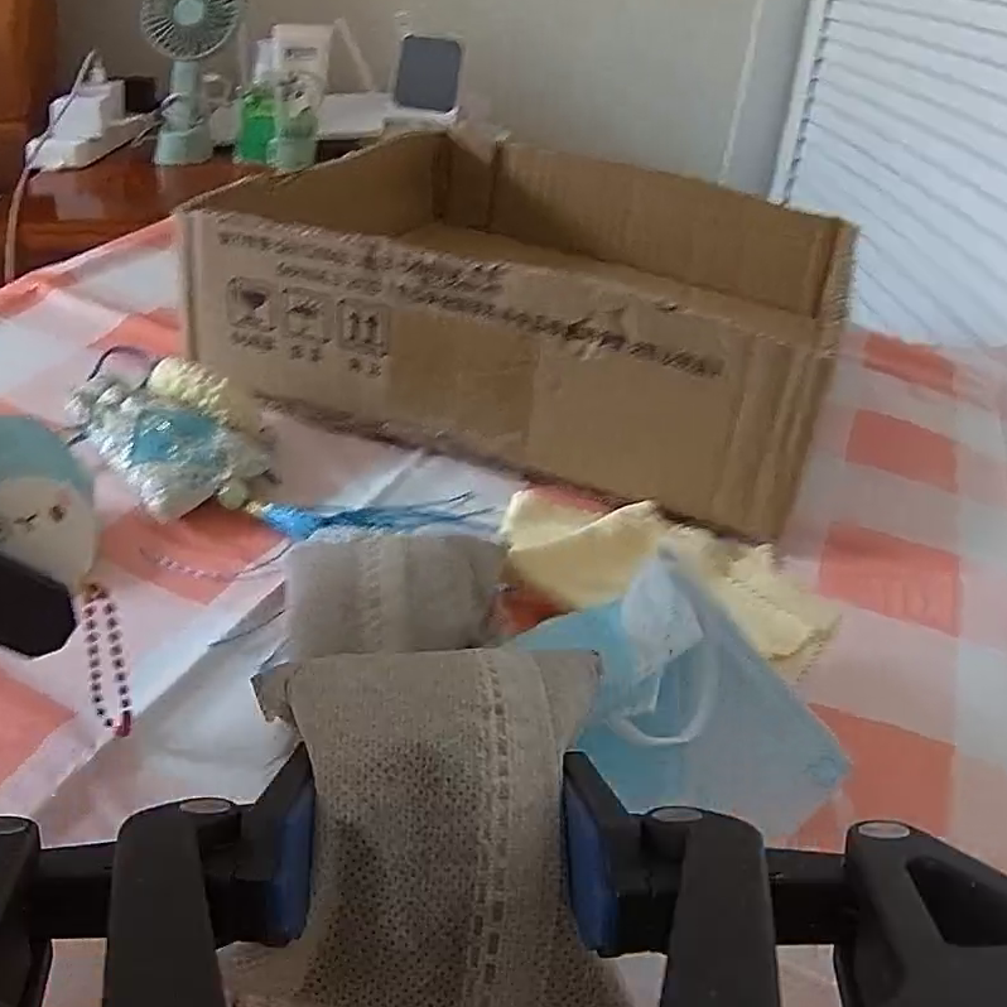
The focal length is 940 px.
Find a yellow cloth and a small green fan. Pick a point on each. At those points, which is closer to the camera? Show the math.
Yellow cloth: pixel (571, 554), depth ≈ 29.5 cm
Small green fan: pixel (192, 13), depth ≈ 81.4 cm
Depths: 29.5 < 81.4
Closer to the camera: yellow cloth
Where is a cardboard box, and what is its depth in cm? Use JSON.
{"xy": [618, 332], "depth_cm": 30.1}
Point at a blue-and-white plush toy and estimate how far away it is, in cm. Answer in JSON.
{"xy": [3, 480], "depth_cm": 18.4}
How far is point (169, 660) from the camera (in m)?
0.258
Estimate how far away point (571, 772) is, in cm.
12.1
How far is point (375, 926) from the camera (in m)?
0.119
